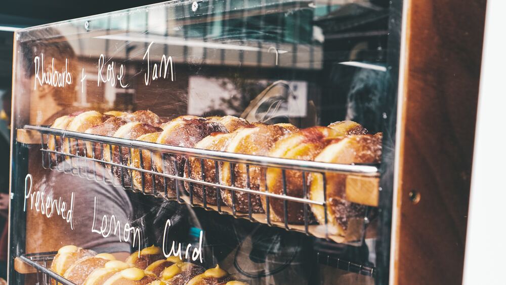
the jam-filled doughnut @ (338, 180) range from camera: 696 millimeters
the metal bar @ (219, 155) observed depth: 796 millimeters
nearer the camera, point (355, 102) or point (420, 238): Point (420, 238)
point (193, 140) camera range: 908 millimeters
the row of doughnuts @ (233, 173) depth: 803 millimeters
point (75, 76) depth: 1160 millimeters
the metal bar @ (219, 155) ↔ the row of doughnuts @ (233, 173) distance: 27 millimeters
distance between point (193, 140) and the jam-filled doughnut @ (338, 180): 272 millimeters
